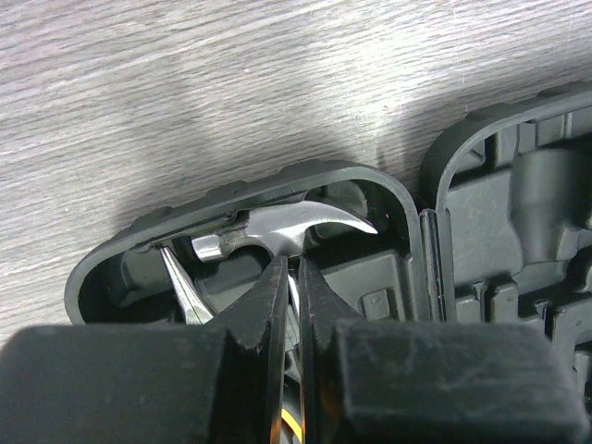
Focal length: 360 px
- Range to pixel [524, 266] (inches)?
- 7.5in.
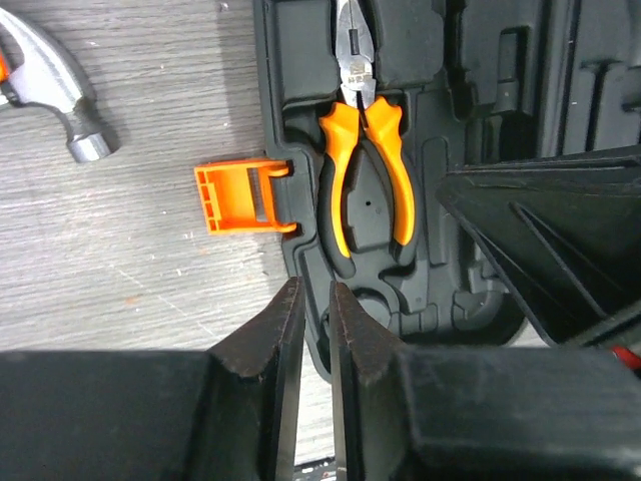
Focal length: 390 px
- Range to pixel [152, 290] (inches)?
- 8.7in.
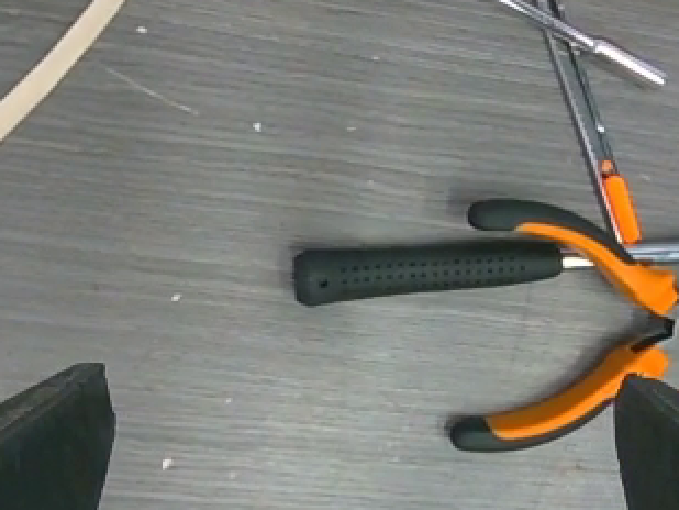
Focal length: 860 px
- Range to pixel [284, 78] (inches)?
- 13.3in.
